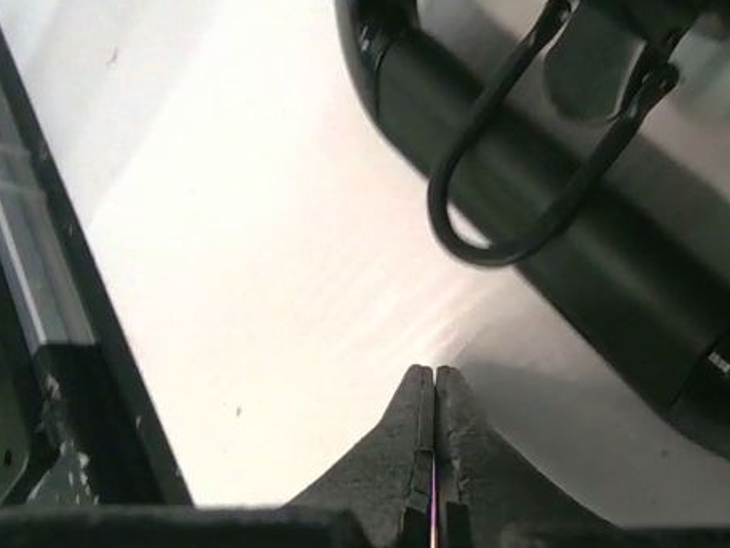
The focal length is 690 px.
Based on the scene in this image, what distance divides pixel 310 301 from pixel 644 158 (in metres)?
0.091

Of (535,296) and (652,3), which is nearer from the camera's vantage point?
(652,3)

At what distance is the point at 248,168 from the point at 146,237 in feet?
0.169

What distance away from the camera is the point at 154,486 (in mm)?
243

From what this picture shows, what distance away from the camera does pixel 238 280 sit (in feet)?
0.666

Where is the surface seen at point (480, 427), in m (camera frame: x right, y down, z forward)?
(0.018, 0.024, 0.104)

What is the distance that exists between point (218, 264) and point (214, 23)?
3.05 inches

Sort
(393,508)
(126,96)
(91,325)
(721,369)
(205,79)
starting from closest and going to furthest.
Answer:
(393,508), (721,369), (205,79), (126,96), (91,325)

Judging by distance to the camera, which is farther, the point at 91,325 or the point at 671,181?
the point at 91,325

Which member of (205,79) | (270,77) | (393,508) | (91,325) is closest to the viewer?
(393,508)

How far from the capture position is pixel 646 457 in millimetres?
122

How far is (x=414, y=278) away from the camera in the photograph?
0.162 meters

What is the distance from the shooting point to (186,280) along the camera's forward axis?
21.9 cm

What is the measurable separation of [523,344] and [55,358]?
0.194 m

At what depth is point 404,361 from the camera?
0.527 feet

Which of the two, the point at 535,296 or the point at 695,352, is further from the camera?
the point at 535,296

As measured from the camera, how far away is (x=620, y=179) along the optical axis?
0.132 m

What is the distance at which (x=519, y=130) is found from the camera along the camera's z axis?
12.7 centimetres

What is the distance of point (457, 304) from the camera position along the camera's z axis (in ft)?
0.503

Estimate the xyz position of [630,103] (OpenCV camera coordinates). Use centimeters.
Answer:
(4.1, -2.7, 10.4)

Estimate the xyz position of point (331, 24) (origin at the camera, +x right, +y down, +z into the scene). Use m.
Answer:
(-0.008, -0.067, 0.191)

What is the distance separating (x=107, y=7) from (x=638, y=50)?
228 millimetres

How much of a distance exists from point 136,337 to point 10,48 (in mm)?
166
